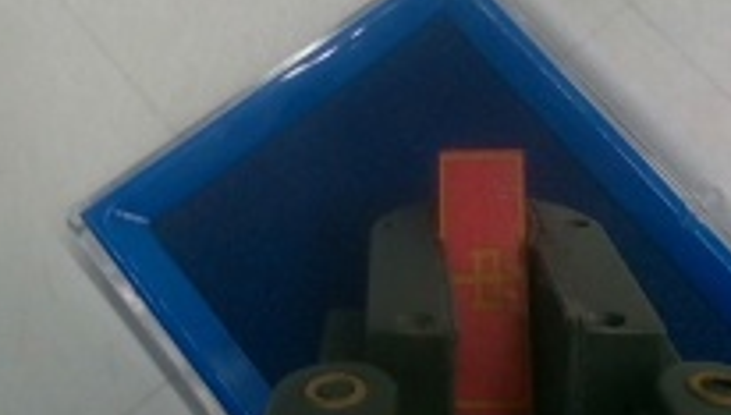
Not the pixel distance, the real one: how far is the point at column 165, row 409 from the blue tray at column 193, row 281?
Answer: Taking depth into account, the point at column 165, row 409 and the blue tray at column 193, row 281 are 0.027 m apart.
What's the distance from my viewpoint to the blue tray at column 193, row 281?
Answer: In camera coordinates, the blue tray at column 193, row 281 has a depth of 0.128 m.
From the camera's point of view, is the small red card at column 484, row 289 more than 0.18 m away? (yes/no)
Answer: No
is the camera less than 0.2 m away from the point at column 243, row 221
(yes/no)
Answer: Yes
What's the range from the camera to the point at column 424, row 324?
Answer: The camera sees the point at column 424, row 324 at a depth of 0.080 m.
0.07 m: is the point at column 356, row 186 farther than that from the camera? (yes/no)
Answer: Yes
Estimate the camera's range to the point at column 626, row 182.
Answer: The point at column 626, row 182 has a depth from the camera of 0.134 m.
